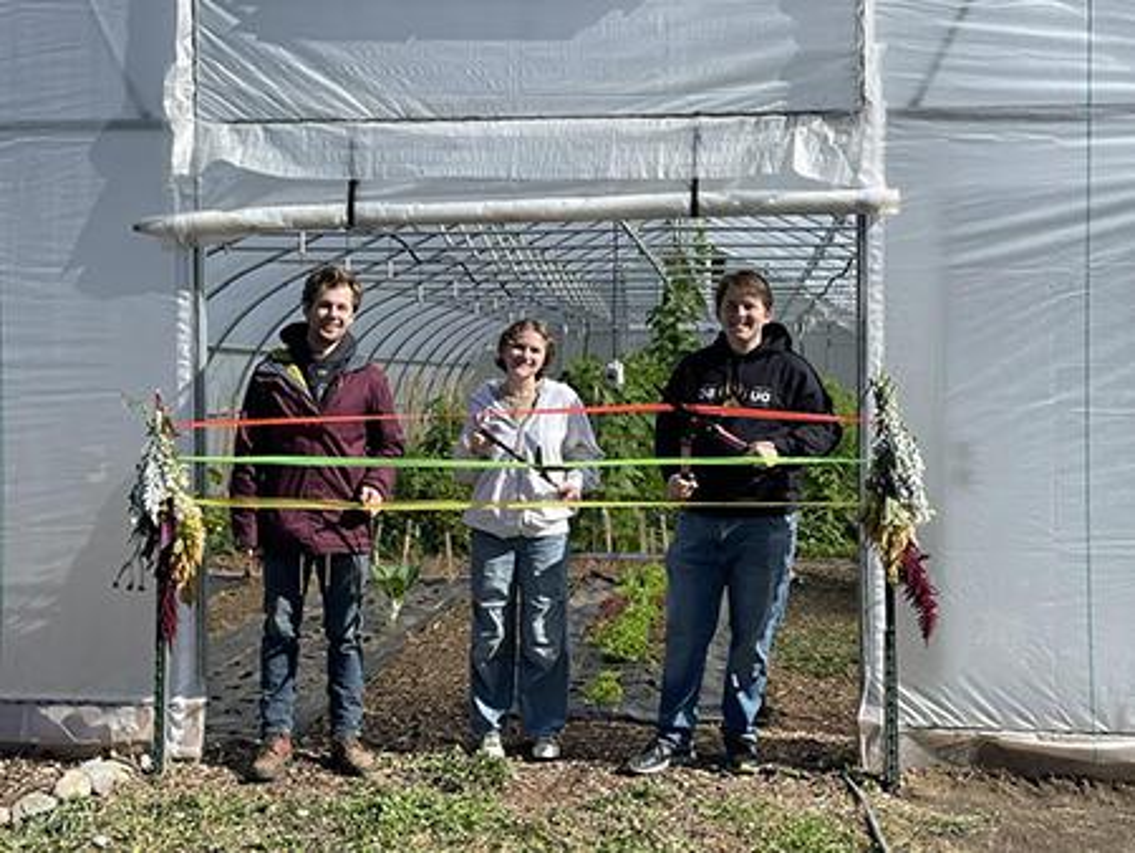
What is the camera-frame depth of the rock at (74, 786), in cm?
475.8
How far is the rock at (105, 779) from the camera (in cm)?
488.5
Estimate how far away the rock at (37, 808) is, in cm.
460.5
